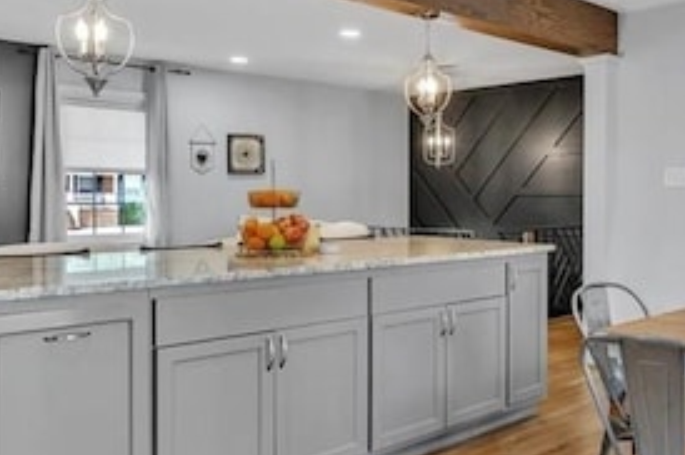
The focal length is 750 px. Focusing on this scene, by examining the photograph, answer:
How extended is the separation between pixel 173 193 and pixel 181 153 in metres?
0.41

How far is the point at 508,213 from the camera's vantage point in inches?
321

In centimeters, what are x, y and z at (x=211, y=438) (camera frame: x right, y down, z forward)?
(-45, 76, 289)

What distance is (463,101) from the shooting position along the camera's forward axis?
8692 mm

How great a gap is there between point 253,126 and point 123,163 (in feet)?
4.49

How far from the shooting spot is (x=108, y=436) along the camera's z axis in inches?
105

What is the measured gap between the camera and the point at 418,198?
31.0ft

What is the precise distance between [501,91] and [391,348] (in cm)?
547

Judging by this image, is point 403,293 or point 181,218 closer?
point 403,293

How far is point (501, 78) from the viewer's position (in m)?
7.88

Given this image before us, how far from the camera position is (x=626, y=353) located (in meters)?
1.80

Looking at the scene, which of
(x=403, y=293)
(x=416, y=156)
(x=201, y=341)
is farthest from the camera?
(x=416, y=156)

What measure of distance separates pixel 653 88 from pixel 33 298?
4094 millimetres

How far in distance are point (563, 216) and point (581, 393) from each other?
336 centimetres

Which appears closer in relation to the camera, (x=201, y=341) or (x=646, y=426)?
(x=646, y=426)

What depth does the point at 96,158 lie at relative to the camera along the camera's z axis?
7.65 meters

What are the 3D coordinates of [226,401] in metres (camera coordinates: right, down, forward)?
(-0.40, 0.64, 2.92)

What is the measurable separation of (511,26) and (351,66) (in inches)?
131

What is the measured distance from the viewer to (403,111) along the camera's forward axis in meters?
9.50

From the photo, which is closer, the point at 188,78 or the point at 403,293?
the point at 403,293

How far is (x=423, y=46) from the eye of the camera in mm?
6340

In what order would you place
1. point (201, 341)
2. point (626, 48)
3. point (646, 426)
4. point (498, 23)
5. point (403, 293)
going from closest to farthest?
point (646, 426) → point (201, 341) → point (403, 293) → point (498, 23) → point (626, 48)

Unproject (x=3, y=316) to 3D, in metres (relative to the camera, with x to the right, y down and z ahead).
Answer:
(-0.96, 0.26, 2.44)
